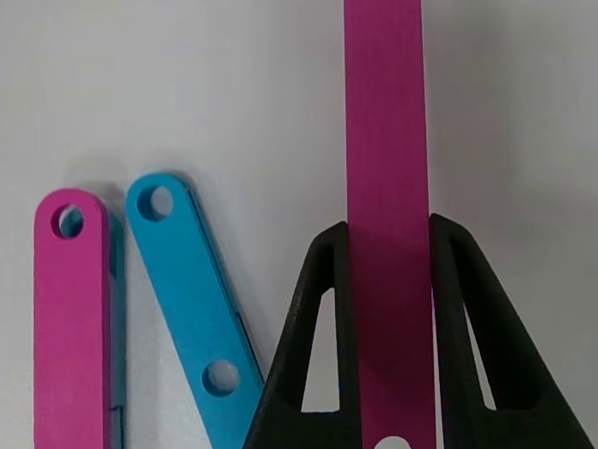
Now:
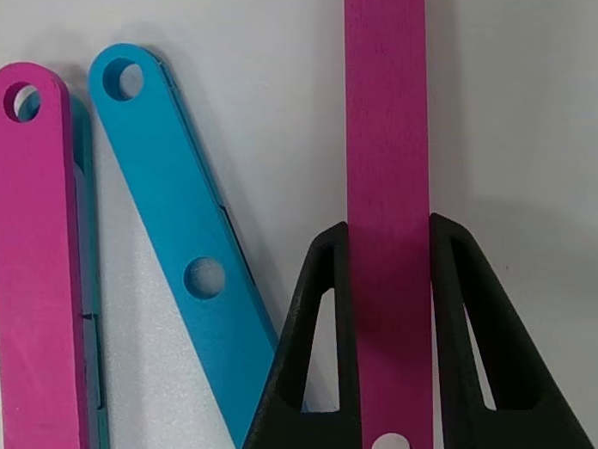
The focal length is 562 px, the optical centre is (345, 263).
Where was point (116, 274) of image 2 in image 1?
[140, 370]
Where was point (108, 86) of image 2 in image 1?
[142, 208]
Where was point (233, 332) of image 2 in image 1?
[244, 426]
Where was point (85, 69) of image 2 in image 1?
[121, 192]
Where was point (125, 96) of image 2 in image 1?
[156, 216]
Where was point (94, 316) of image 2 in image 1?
[120, 409]
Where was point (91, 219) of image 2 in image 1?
[120, 320]
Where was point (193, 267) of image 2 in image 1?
[211, 368]
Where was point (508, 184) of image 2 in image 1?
hidden
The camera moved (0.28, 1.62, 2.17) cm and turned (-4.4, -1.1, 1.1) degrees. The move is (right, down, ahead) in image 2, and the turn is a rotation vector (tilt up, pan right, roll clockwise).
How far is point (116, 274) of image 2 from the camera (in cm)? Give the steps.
Match in image 1: (140, 370)
Lens distortion: small
Corrected for the turn = (140, 370) rotated by (4.4, 1.1, -1.1) degrees = (156, 329)
Parallax in y = 329 − 274 = 55 px
Pixels from centre = 329 − 263 = 66 px
Depth = (focal length × move down − pixels from centre × move ahead) ÷ parallax = (562 × 1.62 − 66 × 2.17) ÷ 55 = (910.44 − 143.22) ÷ 55 = 767.22 ÷ 55 = 13.9 cm
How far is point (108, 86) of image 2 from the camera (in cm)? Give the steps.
Match in image 1: (142, 208)
Lens distortion: small
Corrected for the turn = (142, 208) rotated by (4.4, 1.1, -1.1) degrees = (151, 168)
Parallax in y = 168 − 86 = 82 px
Pixels from centre = 168 − 263 = -95 px
Depth = (focal length × move down − pixels from centre × move ahead) ÷ parallax = (562 × 1.62 − (-95) × 2.17) ÷ 82 = (910.44 − (-206.15)) ÷ 82 = 1116.59 ÷ 82 = 13.6 cm
